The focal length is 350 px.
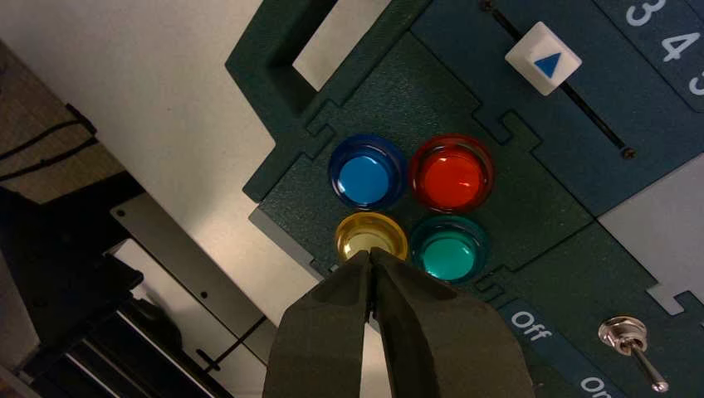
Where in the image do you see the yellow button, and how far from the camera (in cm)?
(370, 235), 15.2 cm

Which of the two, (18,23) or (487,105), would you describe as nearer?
(487,105)

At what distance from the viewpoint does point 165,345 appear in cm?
35.5

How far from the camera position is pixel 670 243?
13.5cm

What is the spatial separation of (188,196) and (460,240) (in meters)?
0.226

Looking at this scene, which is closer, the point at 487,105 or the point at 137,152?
the point at 487,105

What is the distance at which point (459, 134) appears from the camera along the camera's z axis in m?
0.134

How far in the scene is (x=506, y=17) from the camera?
11.6 centimetres

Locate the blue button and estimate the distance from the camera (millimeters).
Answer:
(365,178), 142 millimeters

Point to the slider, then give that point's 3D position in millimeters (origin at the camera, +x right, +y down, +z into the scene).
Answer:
(543, 57), at (58, -42, 105)

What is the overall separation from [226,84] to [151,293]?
33.8cm

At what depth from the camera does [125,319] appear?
0.343 m

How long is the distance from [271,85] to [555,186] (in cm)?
11.8

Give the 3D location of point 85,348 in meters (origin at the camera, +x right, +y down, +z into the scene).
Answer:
(-0.231, 0.133, 0.306)

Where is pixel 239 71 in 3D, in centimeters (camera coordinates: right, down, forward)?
(-4.6, -5.2, 14.6)

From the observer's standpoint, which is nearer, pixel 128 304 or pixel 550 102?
pixel 550 102

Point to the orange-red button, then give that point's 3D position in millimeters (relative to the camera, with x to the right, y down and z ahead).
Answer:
[451,177], at (38, -7, 133)

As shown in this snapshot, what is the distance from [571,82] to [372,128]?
71 mm

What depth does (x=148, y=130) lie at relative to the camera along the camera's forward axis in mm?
269

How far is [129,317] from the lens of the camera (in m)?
0.345

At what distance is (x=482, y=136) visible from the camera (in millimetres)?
132

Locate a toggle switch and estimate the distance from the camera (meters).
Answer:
[638,345], 0.143 meters

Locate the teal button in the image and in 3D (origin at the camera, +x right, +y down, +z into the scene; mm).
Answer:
(449, 250), at (41, 22, 145)
